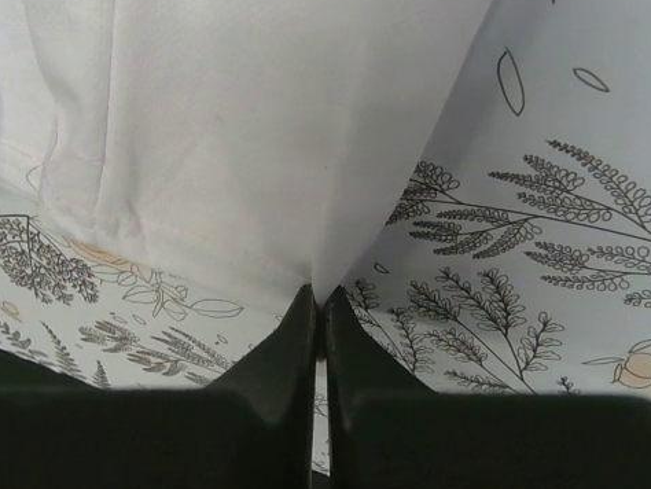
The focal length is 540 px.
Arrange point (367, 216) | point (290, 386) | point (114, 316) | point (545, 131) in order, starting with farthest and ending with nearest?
point (114, 316) > point (367, 216) > point (545, 131) > point (290, 386)

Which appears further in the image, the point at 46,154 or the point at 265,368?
the point at 46,154

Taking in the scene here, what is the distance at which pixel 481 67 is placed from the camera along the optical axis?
0.10 metres

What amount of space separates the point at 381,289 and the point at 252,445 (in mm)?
103

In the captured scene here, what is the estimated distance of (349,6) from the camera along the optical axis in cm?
9.7

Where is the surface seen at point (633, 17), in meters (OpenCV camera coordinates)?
(0.051, -0.037, 0.086)

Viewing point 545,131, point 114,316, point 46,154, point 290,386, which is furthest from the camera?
point 114,316

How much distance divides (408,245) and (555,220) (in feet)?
0.11

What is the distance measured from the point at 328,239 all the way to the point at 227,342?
0.07 meters

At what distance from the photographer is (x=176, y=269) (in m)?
0.16

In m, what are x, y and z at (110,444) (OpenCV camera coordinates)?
(-0.013, 0.012, 0.032)

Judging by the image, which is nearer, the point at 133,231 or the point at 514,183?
the point at 514,183

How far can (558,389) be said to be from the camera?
0.15m

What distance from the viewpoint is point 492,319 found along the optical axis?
139 mm

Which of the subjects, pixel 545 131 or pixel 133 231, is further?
pixel 133 231

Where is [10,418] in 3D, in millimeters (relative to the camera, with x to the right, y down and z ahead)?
(-19, 11, 33)

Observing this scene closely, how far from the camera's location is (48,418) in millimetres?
33

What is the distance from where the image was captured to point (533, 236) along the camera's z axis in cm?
11.9

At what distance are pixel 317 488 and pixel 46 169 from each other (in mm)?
121

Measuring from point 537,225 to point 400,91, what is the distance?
43mm

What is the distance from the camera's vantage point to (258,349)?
9.9 centimetres

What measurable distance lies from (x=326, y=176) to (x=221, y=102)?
29 mm

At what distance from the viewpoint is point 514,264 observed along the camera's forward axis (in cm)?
12.6
